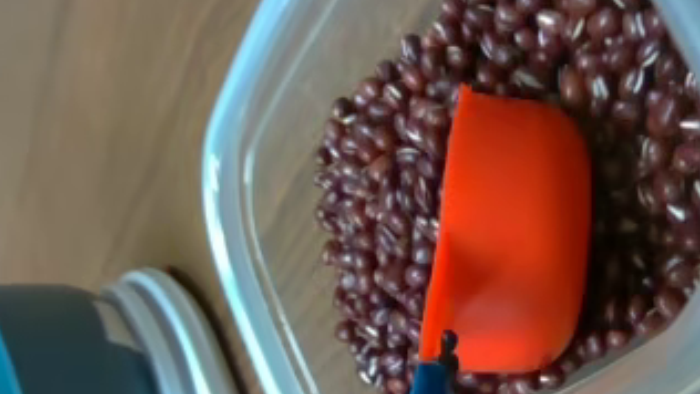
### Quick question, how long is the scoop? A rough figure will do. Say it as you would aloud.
Fifty-five millimetres

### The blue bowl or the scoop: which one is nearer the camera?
The scoop

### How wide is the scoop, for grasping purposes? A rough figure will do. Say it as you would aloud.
Thirty millimetres

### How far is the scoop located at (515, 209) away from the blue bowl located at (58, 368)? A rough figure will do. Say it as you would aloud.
Two hundred eighty-nine millimetres

